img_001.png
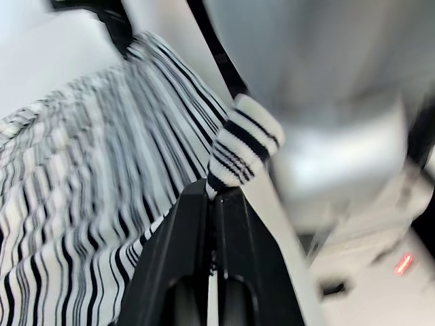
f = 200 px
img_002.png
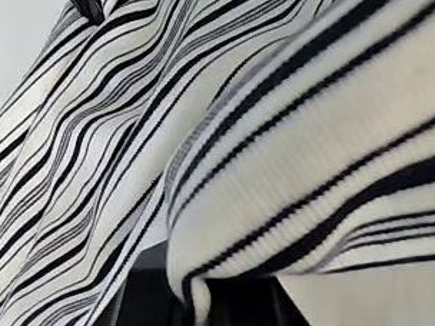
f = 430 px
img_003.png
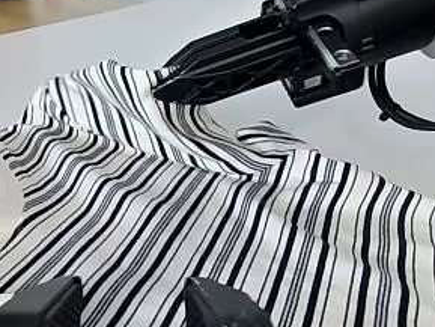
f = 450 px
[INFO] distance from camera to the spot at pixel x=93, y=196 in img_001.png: 19.6 centimetres
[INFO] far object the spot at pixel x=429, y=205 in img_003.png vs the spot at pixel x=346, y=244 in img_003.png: The spot at pixel x=429, y=205 in img_003.png
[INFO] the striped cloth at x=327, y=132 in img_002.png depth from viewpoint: 6.1 centimetres
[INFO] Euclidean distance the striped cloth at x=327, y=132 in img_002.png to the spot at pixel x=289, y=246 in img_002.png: 1.7 centimetres
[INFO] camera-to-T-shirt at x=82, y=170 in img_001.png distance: 21.7 centimetres
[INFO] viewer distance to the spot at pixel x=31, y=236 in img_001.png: 18.3 centimetres
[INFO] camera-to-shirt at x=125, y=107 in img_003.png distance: 29.5 centimetres
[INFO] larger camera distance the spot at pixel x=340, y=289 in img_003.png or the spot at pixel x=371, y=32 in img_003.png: The spot at pixel x=371, y=32 in img_003.png
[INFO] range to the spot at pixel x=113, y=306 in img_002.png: 6.1 centimetres
